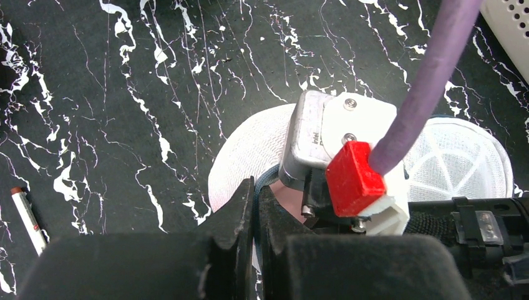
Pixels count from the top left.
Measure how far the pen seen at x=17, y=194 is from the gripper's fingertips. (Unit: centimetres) 31.4 centimetres.
